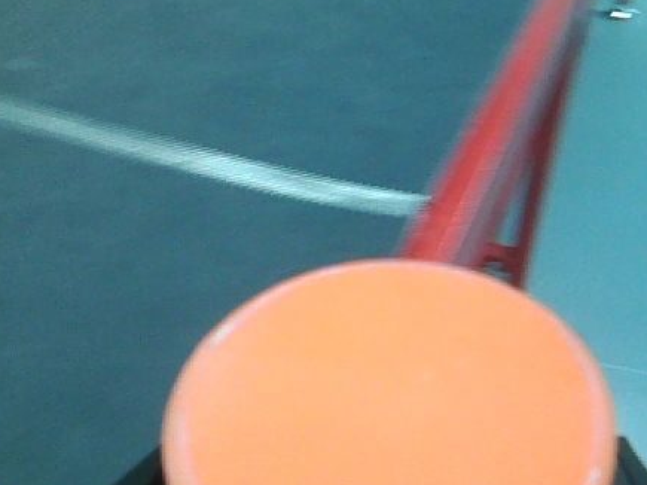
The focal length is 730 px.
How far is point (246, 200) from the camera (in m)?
0.550
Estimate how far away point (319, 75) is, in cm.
69.0
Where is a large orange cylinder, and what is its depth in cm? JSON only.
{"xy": [388, 429], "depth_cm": 8.2}
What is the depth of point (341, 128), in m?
0.605
